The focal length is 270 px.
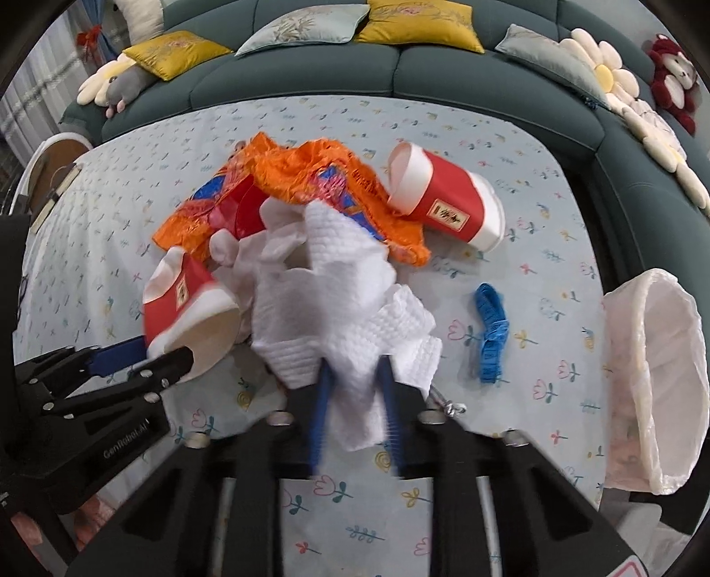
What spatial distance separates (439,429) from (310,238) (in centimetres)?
10.1

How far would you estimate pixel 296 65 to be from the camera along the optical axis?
1.911 ft

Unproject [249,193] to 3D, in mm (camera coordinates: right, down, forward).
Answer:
(-83, -81, 191)

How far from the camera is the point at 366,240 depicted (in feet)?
0.45

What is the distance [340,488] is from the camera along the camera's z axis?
139mm

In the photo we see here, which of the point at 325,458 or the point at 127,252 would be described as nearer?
the point at 325,458

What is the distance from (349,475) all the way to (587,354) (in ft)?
0.67

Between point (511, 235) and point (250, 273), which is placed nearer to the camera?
point (250, 273)

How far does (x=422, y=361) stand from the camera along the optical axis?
0.14 meters

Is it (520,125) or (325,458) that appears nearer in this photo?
(325,458)

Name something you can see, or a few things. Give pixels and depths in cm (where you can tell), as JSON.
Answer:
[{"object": "blue strip", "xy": [491, 333], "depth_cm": 16.7}, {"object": "white-lined bin", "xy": [657, 391]}, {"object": "orange wrapper", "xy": [311, 187], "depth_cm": 14.3}]

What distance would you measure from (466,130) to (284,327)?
33.6 centimetres

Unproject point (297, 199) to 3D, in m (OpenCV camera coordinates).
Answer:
(-0.031, -0.054, 0.139)

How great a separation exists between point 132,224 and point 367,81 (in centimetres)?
69.1

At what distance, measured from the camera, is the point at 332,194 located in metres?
0.15

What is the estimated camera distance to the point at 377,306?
0.12 metres

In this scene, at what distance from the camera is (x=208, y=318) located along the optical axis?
0.443ft

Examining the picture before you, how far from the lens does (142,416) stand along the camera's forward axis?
0.08m
